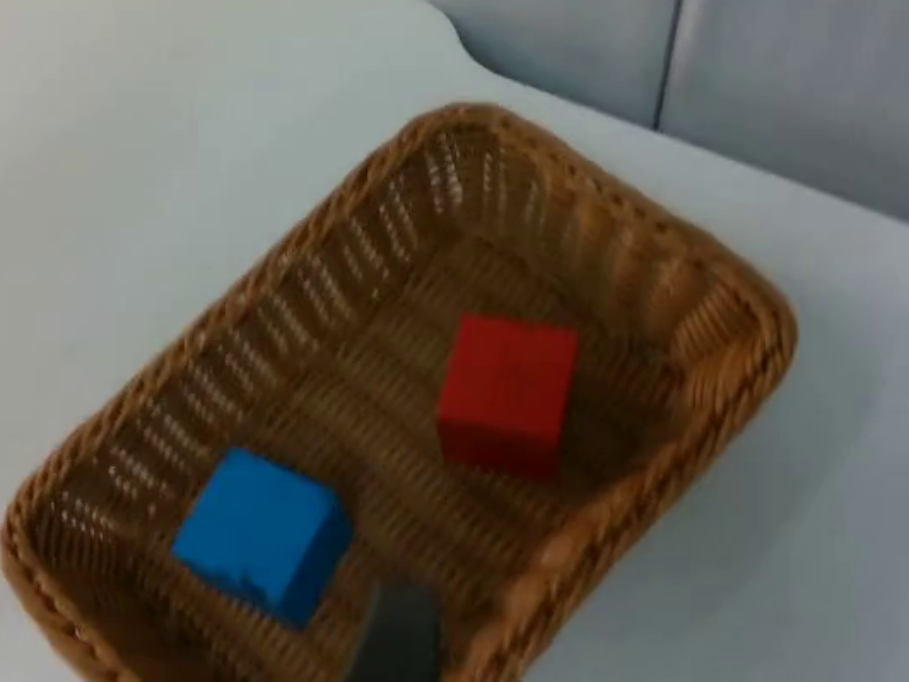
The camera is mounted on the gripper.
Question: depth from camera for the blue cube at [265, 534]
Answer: 400 millimetres

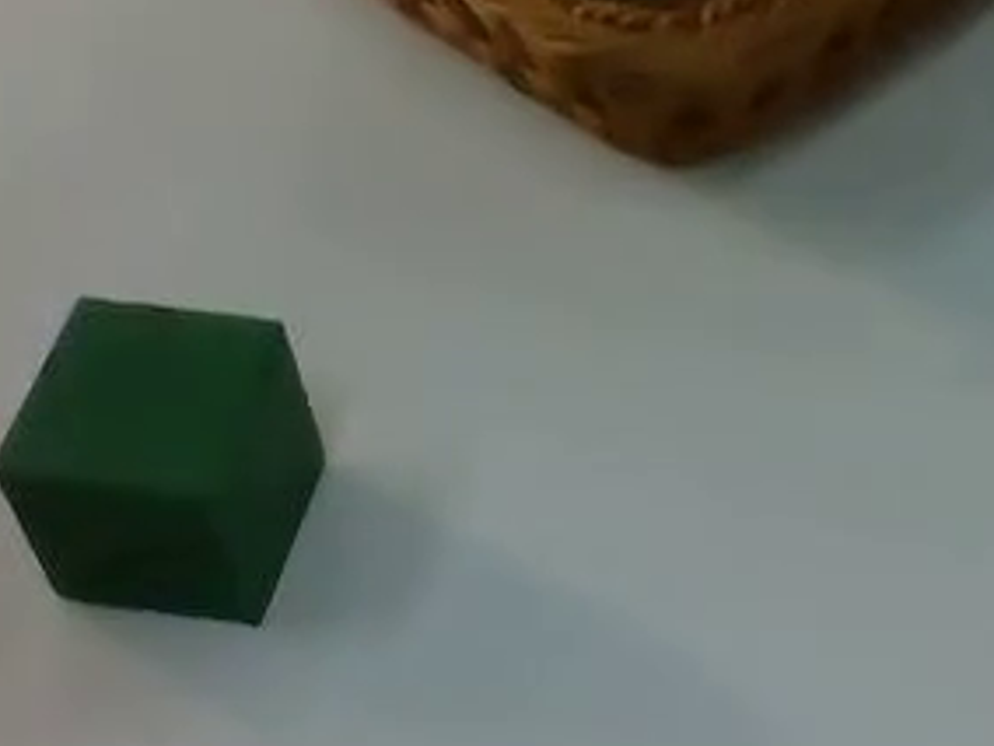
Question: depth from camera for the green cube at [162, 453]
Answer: 449 millimetres

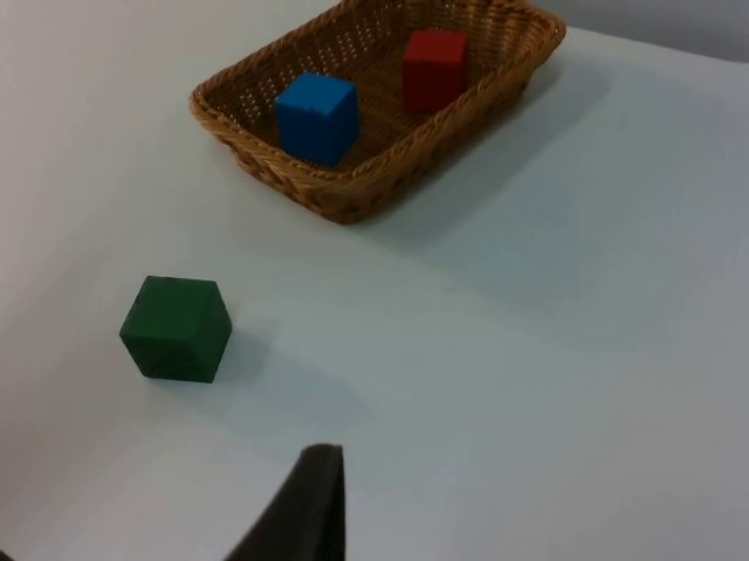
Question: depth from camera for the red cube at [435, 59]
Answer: 594 millimetres

